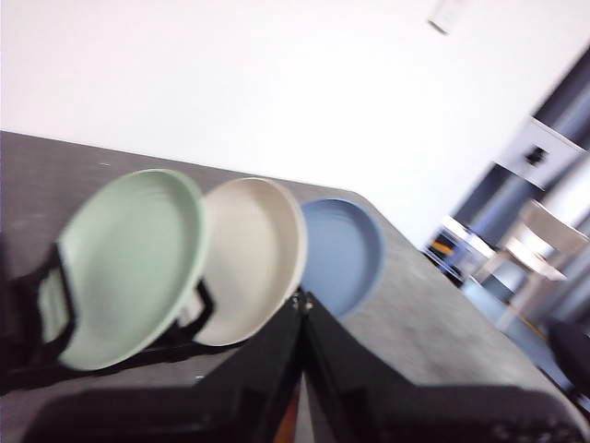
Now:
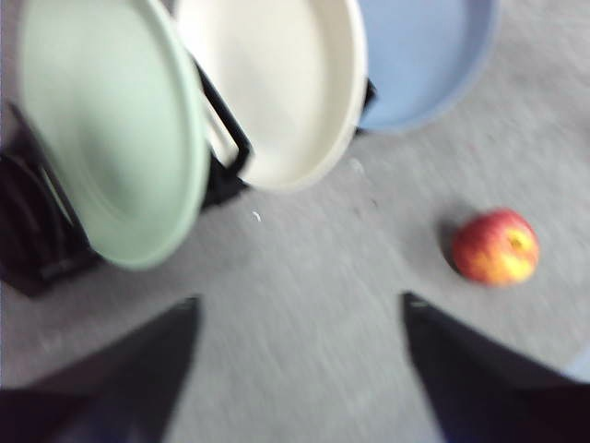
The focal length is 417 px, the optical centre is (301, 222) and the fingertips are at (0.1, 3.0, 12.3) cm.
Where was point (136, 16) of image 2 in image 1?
[171, 206]
